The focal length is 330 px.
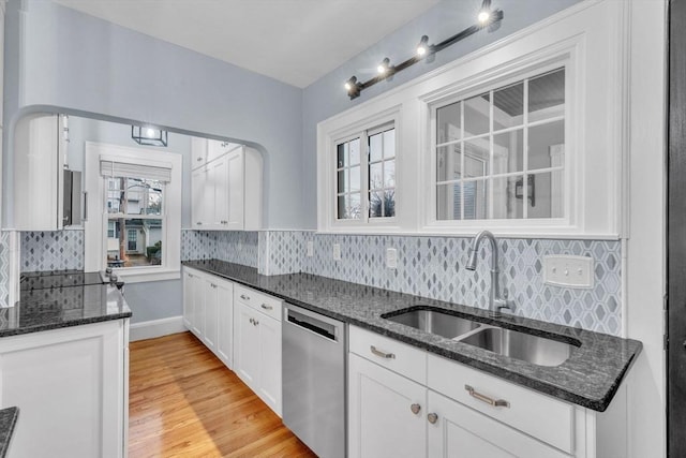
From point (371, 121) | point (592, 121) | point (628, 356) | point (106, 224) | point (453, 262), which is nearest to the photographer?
point (628, 356)

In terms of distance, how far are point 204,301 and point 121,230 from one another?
143cm

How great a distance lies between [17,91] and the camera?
1.74 metres

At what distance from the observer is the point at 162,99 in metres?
2.22

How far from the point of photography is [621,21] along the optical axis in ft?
4.08

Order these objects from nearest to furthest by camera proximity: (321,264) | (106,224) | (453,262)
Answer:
(453,262), (321,264), (106,224)

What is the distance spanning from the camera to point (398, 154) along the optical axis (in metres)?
2.11

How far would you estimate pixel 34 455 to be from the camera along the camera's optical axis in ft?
4.76

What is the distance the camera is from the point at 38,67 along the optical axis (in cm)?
180

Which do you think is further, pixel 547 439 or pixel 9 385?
pixel 9 385

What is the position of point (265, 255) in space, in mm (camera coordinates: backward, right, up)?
(-2854, -679, -234)

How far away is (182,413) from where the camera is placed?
7.61 ft

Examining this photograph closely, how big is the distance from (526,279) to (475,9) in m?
1.41

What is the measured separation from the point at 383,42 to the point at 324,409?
2318 mm

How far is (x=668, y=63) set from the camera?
1185 mm

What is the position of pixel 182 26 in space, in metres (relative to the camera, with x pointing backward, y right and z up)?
(-2.10, -1.03, 1.30)

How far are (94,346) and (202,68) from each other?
1952mm

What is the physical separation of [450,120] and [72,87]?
7.28 ft

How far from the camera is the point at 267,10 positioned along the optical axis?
6.43 ft

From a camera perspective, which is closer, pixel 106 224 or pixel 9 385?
pixel 9 385

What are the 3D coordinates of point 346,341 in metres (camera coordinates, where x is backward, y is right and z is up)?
(-1.61, 0.02, -0.55)

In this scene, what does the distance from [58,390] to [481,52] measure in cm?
261

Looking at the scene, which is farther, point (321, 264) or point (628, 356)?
point (321, 264)
